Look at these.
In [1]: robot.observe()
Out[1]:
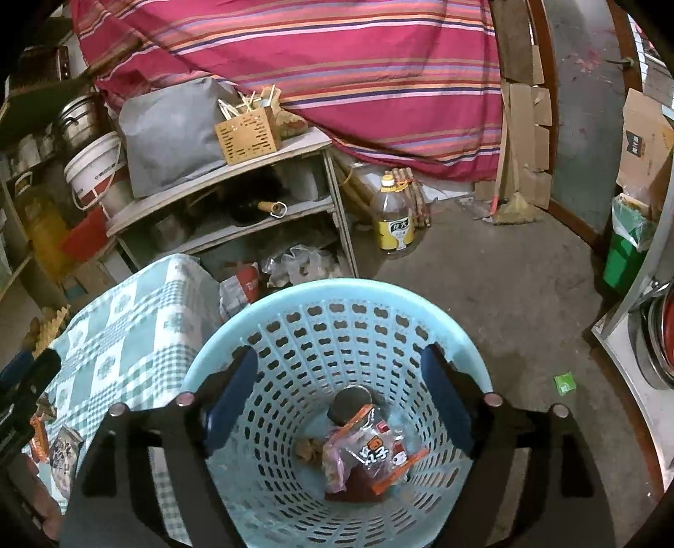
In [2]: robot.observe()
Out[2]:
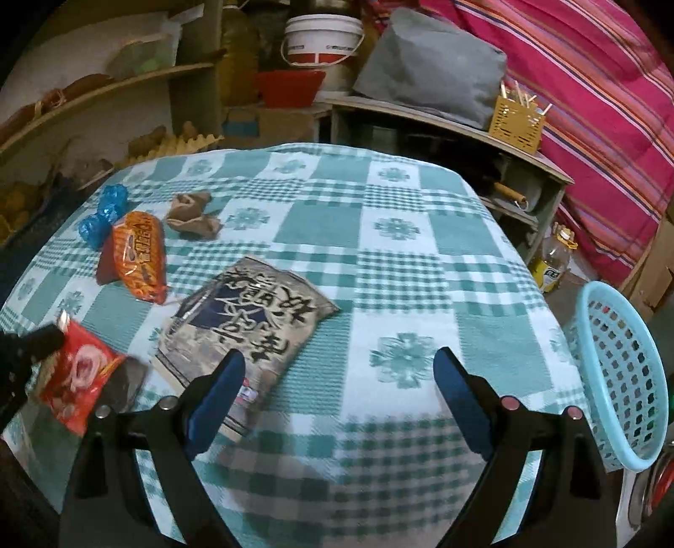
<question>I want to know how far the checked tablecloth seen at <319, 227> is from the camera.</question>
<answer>256 mm</answer>
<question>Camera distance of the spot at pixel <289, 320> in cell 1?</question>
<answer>264 mm</answer>
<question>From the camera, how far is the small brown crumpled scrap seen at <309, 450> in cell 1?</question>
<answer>299 mm</answer>
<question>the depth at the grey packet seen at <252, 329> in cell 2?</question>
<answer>151 mm</answer>
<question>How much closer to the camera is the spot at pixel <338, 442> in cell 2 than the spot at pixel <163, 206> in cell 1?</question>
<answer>472 mm</answer>
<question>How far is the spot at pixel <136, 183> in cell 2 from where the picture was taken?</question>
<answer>336 mm</answer>
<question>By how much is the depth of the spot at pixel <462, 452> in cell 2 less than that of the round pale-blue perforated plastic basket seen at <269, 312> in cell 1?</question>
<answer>139 mm</answer>
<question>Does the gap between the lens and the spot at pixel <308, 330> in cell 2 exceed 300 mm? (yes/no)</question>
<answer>no</answer>
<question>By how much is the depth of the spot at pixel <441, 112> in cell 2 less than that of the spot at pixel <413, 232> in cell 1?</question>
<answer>400 mm</answer>
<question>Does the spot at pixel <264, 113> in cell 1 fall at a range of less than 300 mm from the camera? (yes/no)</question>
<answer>no</answer>
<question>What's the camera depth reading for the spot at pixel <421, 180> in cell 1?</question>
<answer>1194 mm</answer>
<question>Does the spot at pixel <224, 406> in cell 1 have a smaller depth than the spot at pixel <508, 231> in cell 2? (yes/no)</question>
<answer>yes</answer>
